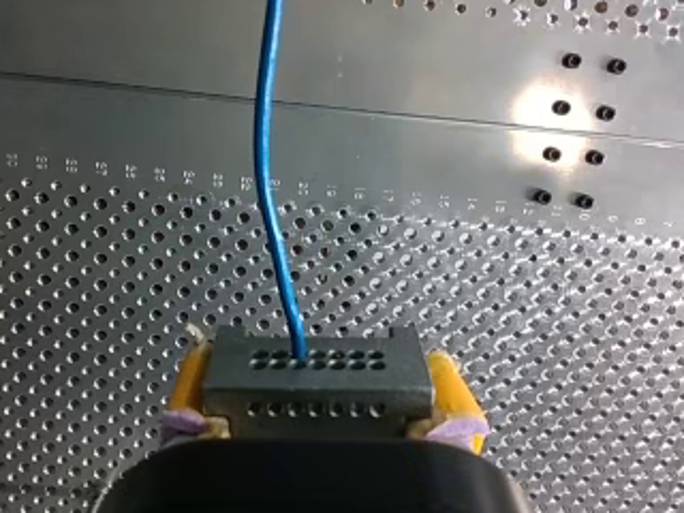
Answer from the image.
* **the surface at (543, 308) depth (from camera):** 19.1 inches
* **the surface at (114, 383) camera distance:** 19.0 inches
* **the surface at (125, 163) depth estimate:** 17.2 inches
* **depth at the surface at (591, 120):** 17.6 inches
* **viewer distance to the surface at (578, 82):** 17.3 inches
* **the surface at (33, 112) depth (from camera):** 16.7 inches
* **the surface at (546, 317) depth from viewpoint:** 19.2 inches
